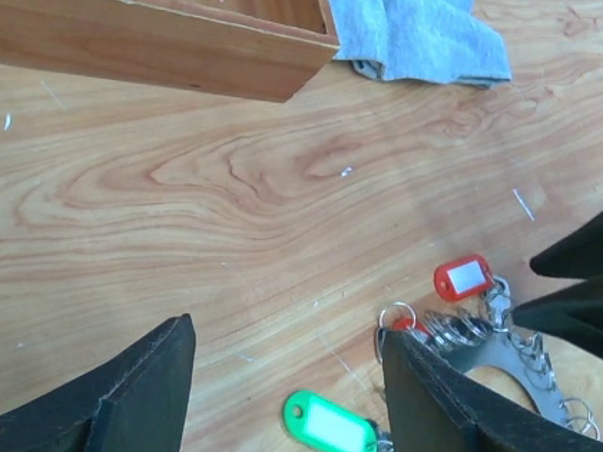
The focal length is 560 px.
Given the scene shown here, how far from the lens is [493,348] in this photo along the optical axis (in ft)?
1.033

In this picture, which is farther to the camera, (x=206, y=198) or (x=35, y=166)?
(x=206, y=198)

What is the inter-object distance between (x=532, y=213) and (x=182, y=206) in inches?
10.28

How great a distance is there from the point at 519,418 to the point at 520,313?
0.237m

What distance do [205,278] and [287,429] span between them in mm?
73

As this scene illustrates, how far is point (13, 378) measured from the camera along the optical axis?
0.182 metres

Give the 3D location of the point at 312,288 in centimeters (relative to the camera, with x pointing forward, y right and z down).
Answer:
(26.6, 0.5, 3.0)

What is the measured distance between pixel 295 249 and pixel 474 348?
0.120 m

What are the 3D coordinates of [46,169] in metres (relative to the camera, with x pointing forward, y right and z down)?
(0.215, -0.099, -0.022)

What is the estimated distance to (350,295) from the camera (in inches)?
10.90

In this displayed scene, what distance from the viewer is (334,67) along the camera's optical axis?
332 millimetres

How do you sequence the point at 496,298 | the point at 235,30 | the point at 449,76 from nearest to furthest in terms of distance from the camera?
the point at 235,30 < the point at 496,298 < the point at 449,76

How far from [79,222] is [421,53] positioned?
236mm

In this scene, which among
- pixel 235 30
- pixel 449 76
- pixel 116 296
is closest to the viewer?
pixel 116 296

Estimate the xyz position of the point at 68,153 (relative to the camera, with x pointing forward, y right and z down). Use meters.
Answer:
(0.223, -0.093, -0.029)

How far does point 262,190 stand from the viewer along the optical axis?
0.886 feet

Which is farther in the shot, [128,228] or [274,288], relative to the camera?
[274,288]

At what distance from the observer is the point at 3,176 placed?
0.673 feet

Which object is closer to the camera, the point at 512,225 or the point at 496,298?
the point at 496,298

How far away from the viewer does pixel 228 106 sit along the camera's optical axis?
27.7 centimetres

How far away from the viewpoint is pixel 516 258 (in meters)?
0.366

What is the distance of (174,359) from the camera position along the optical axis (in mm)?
124

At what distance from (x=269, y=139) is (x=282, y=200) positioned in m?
0.033
